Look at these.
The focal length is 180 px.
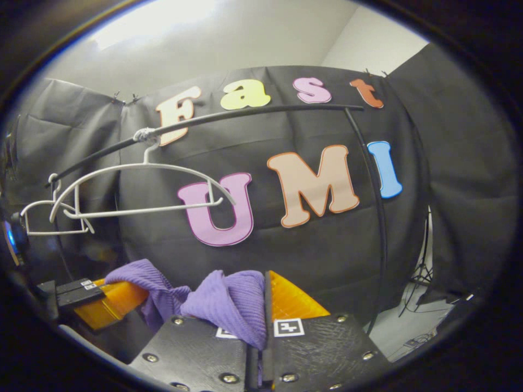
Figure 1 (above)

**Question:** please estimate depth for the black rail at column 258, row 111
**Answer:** roughly 0.334 m

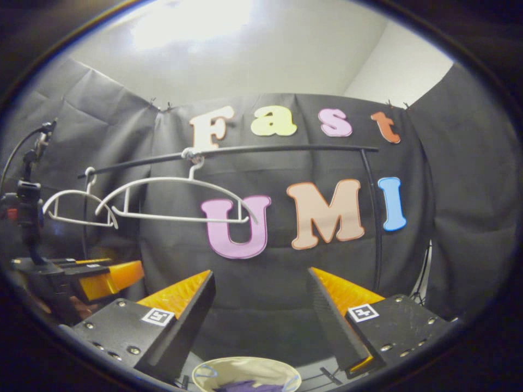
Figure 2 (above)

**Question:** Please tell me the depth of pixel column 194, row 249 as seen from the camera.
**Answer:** roughly 0.691 m

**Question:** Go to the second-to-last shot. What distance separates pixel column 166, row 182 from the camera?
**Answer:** roughly 0.665 m

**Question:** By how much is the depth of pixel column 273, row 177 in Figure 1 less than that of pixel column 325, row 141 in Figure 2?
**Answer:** 0.170 m

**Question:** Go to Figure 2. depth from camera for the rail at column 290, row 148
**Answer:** roughly 0.431 m

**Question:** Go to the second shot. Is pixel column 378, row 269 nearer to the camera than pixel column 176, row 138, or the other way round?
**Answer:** pixel column 378, row 269

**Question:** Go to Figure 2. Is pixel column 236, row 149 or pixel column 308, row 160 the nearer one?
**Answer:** pixel column 236, row 149

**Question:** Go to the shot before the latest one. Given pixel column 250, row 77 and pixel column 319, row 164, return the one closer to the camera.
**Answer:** pixel column 319, row 164

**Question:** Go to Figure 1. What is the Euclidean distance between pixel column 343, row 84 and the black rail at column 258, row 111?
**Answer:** roughly 0.852 m

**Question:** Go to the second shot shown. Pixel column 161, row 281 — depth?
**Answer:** roughly 0.625 m

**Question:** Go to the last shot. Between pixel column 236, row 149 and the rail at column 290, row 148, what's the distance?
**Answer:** roughly 0.137 m

